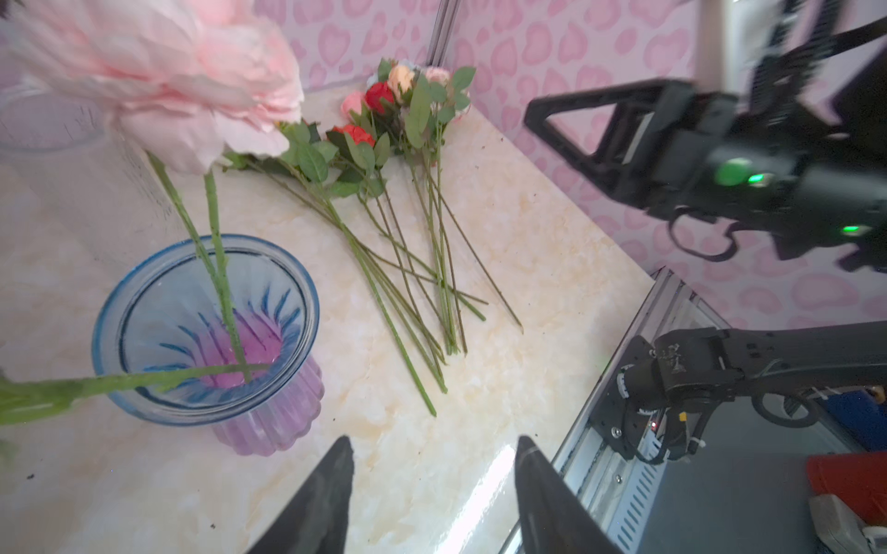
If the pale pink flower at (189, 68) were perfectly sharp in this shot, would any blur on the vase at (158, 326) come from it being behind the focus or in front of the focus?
behind the focus

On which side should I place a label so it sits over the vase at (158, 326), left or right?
left

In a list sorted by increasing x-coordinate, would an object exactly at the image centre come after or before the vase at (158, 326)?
after

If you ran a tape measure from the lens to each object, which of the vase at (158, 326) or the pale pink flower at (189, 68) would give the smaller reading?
the pale pink flower

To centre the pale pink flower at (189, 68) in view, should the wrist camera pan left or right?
left

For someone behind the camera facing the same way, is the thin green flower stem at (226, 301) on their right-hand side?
no

